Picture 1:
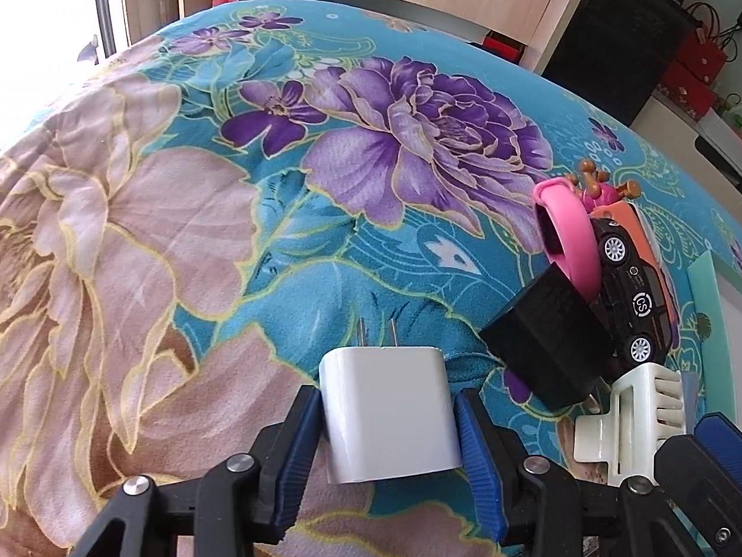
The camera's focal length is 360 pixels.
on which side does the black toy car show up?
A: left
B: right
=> B
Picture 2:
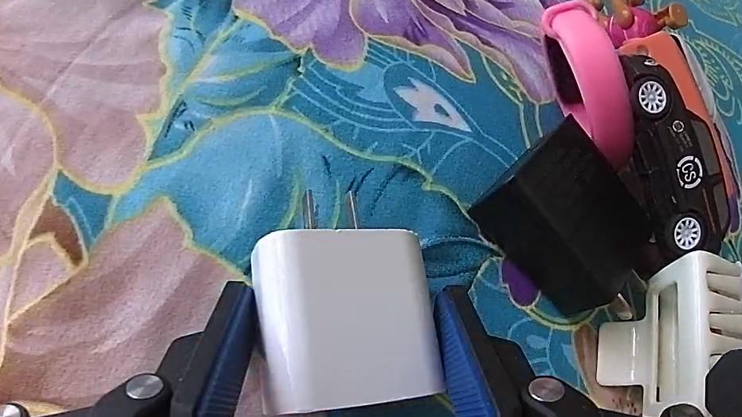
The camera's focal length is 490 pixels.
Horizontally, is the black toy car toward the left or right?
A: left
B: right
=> B
